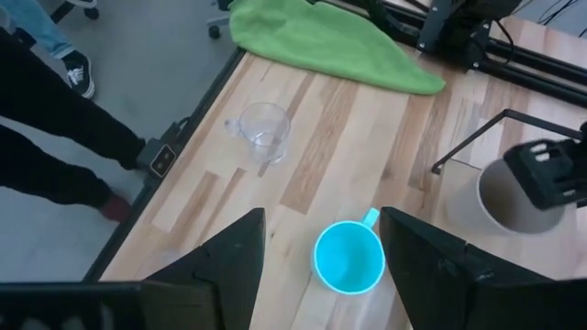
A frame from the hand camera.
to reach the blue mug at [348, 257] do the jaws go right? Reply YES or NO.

YES

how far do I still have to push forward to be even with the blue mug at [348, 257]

10.3 inches

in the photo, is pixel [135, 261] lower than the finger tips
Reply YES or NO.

YES

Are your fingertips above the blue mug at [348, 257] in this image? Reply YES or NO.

YES

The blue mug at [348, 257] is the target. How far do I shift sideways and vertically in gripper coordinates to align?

2.7 inches to the right / 8.6 inches down

